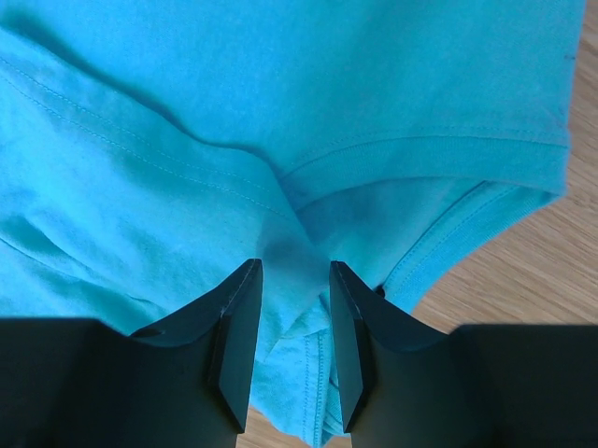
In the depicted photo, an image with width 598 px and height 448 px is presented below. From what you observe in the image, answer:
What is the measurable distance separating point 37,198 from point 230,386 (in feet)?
0.491

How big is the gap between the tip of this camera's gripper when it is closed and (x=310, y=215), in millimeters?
27

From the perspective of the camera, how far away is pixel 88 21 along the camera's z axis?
0.137 m

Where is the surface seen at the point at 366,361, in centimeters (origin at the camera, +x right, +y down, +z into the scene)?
(1.2, 2.6, 6.8)

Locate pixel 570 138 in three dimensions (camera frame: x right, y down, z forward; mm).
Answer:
(105, -33, 141)

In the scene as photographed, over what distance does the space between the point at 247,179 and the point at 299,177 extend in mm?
23

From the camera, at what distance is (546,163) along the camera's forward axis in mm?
133

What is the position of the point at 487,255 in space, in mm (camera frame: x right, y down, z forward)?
(87, 15, 169)

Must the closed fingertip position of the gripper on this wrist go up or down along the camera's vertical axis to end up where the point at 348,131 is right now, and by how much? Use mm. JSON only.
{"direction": "up", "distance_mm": 55}

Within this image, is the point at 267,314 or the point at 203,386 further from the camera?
the point at 267,314

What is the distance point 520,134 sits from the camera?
0.435ft

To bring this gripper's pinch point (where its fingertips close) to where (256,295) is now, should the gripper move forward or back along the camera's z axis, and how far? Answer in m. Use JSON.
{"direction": "back", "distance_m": 0.021}

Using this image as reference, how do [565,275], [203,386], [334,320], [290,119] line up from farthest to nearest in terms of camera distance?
[565,275], [290,119], [334,320], [203,386]

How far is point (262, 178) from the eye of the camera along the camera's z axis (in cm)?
14.8

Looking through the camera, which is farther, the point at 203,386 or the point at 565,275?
the point at 565,275

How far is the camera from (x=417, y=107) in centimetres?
13.8

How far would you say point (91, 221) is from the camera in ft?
0.533

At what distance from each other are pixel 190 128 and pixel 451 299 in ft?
0.484

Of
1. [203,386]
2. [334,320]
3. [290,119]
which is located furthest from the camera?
[290,119]

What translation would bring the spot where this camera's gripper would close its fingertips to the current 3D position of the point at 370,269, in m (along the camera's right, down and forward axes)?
(0.036, 0.003, 0.022)

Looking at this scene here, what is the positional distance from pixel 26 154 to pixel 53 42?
50 mm

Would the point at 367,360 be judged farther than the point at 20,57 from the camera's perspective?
No

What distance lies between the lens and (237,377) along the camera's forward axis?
94mm

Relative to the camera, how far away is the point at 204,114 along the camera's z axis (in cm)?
14.9

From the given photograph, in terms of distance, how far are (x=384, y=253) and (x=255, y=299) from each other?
0.070 m

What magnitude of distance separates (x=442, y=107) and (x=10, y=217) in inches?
8.01

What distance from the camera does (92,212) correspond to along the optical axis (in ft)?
0.522
